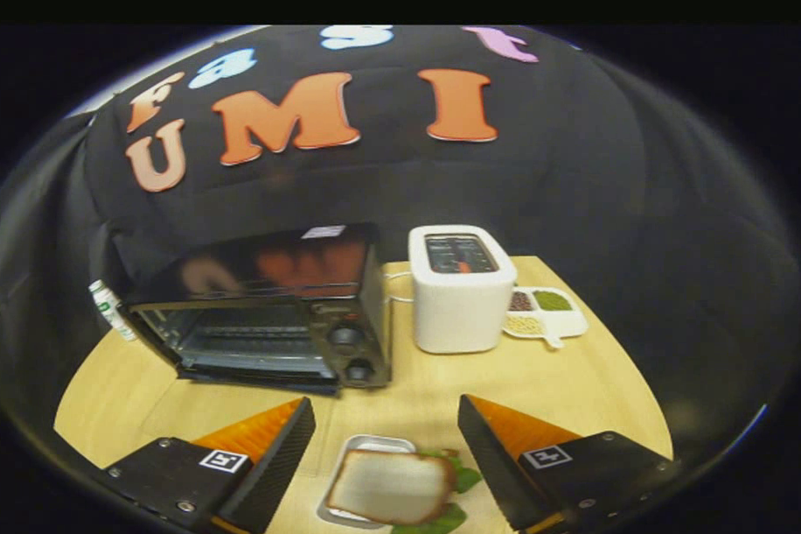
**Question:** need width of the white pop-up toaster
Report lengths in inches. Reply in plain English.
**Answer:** 4.7 inches

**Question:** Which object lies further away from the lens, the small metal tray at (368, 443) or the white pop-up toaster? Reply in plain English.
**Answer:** The white pop-up toaster sits farther back.

